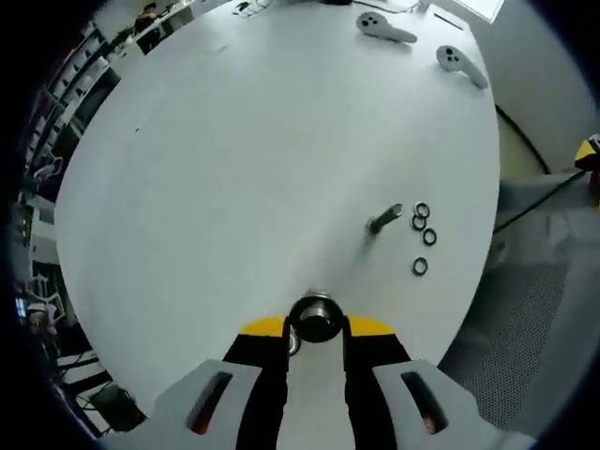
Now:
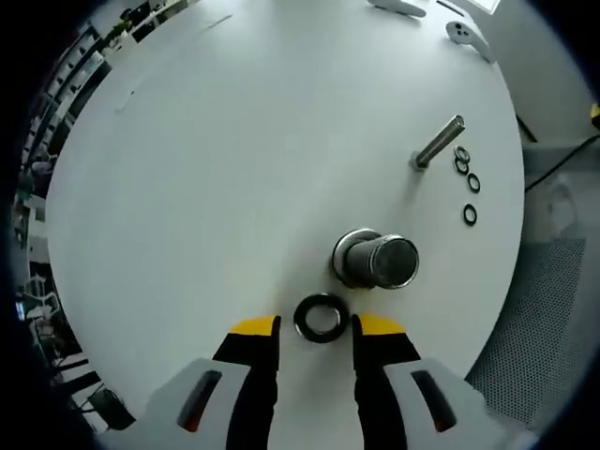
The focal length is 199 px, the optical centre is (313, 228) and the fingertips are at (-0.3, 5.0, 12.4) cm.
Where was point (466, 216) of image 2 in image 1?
[416, 268]
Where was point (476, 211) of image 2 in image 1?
[428, 262]
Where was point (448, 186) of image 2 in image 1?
[401, 243]
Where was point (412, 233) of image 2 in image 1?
[361, 285]
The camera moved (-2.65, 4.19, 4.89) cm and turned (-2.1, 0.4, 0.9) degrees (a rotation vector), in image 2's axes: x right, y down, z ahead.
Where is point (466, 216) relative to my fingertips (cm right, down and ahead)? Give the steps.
Same point in image 1: (416, 268)
Lens distortion: too large to triangulate
Estimated depth ≈ 13.1 cm
Right of the camera ≈ 12.9 cm
Down from the camera ≈ -1.1 cm
Offset = (right, down, depth) - fingertips = (12.9, -1.1, 13.1) - (-0.3, 5.0, 12.4) = (13.2, -6.1, 0.7) cm
Is that point where the fingertips would close? no
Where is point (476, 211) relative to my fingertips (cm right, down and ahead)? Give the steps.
Same point in image 1: (428, 262)
Lens distortion: too large to triangulate
Estimated depth ≈ 13.2 cm
Right of the camera ≈ 14.5 cm
Down from the camera ≈ -1.5 cm
Offset = (right, down, depth) - fingertips = (14.5, -1.5, 13.2) - (-0.3, 5.0, 12.4) = (14.8, -6.5, 0.8) cm
Is that point where the fingertips would close? no
